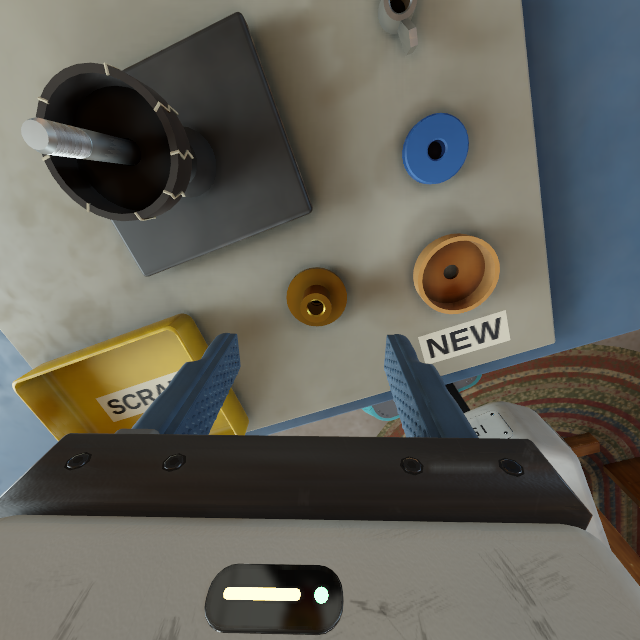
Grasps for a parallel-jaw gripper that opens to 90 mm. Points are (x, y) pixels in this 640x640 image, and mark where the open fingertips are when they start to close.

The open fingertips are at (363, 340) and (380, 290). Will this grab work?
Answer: No

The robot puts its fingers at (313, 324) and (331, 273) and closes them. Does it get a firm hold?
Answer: Yes

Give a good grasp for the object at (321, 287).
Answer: [[277, 290], [358, 301]]

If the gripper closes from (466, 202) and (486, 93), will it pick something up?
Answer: No

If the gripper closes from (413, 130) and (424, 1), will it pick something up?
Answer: No

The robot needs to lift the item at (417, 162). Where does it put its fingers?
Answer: [[422, 97], [441, 199]]

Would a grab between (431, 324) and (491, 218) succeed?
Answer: Yes

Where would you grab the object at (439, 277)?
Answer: [[418, 314], [488, 225]]

